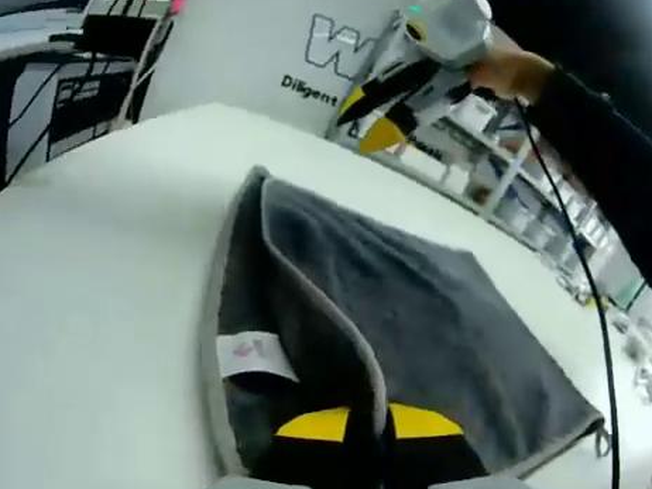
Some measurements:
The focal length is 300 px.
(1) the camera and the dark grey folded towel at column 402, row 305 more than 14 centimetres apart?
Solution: yes
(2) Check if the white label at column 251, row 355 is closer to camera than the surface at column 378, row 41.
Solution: yes
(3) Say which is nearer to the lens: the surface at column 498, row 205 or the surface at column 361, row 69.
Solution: the surface at column 361, row 69
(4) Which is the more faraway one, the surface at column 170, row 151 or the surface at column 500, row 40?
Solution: the surface at column 500, row 40
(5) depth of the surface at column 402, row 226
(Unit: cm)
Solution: about 47.3 centimetres
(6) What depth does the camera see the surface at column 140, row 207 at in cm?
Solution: about 20.8 centimetres
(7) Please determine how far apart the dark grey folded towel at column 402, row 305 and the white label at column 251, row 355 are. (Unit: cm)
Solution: about 13.8 centimetres
